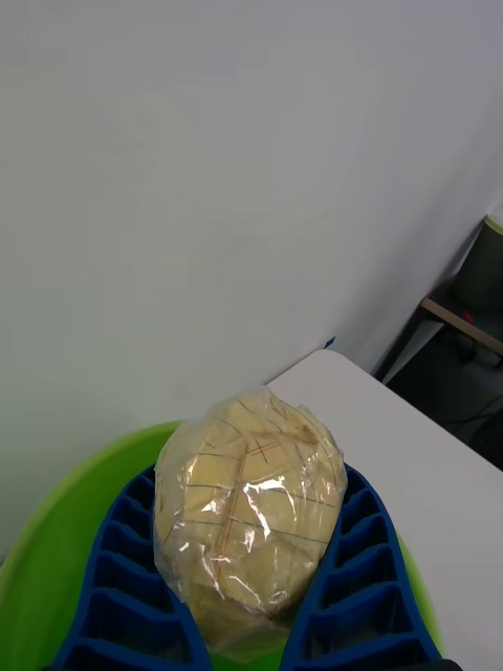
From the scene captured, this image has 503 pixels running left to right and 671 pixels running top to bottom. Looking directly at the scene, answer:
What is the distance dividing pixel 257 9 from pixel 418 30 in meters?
0.205

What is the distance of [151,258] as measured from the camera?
26.5cm

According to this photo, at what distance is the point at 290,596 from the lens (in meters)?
0.090

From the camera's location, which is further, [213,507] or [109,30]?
[109,30]

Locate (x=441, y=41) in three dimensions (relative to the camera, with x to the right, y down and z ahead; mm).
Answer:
(179, -277, 382)

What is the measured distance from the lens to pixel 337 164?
0.372 m

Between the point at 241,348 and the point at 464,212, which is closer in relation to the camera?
the point at 241,348

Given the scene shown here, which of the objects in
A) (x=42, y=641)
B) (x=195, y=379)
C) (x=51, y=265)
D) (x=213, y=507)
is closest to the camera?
(x=213, y=507)

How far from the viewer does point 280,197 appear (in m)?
0.334

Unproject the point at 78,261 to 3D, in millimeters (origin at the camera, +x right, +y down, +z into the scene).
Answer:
(-94, -42, 225)

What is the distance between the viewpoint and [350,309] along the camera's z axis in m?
0.672

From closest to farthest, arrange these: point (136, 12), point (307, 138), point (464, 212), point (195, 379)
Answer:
point (136, 12) → point (307, 138) → point (195, 379) → point (464, 212)

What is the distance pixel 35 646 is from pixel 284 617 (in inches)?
4.41

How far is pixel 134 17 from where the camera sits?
0.173 meters

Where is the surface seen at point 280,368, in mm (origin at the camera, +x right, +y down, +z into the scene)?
(42, 43, 573)

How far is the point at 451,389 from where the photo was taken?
2018 millimetres

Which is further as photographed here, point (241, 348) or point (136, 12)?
point (241, 348)

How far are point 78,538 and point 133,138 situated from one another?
7.39 inches

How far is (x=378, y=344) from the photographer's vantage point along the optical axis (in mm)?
1022

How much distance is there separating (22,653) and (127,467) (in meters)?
0.072

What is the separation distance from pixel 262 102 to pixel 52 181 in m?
0.143

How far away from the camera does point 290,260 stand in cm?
41.4

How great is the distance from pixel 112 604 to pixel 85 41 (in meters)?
0.196
